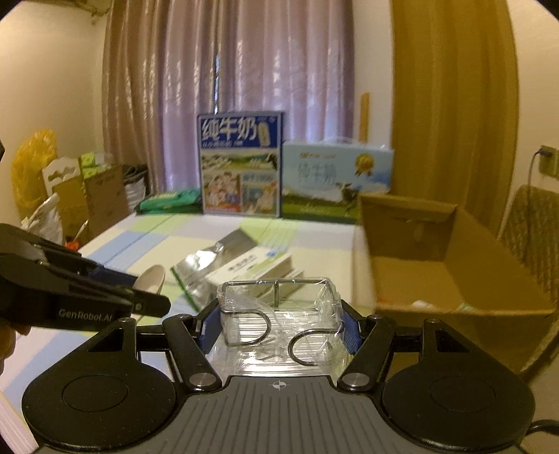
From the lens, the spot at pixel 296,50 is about 1.24m away.
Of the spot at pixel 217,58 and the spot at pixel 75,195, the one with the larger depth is the spot at pixel 217,58.
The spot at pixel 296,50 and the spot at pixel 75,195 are 1.45m apart.
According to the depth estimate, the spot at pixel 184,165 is 1.63m from the camera.
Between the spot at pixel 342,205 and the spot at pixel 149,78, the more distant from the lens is the spot at pixel 149,78.
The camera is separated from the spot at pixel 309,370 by 0.11m.
